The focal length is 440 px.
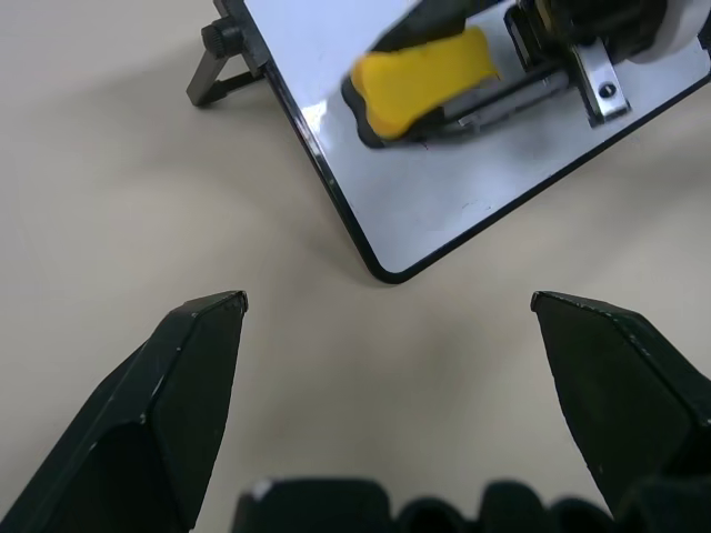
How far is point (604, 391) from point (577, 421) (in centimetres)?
1.2

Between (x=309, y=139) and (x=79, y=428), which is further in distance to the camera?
(x=309, y=139)

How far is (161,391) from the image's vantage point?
0.202 feet

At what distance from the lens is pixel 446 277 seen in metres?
0.208

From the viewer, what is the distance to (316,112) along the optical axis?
188 millimetres

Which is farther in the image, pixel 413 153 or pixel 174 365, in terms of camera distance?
pixel 413 153

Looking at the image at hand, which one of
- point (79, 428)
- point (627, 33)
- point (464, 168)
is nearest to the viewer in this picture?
point (79, 428)

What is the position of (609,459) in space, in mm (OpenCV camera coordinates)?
(43, 33, 74)

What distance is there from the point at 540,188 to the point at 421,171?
0.243 feet

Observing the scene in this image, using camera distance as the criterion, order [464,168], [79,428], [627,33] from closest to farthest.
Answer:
1. [79,428]
2. [627,33]
3. [464,168]

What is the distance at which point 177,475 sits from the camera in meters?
0.064

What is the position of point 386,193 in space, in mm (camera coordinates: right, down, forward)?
(14, -35, 200)

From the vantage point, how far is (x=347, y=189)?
193mm

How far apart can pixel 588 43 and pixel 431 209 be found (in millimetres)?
90

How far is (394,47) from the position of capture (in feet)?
0.572

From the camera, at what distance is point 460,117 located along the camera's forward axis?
0.595 ft

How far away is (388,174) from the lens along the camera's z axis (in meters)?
0.200

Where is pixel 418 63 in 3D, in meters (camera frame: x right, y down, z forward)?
(0.025, -0.084, 0.177)

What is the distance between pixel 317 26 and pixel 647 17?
129mm

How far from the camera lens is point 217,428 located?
0.267 ft

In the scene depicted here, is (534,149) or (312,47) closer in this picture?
(312,47)

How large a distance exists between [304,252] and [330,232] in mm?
18

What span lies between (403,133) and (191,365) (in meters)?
0.142
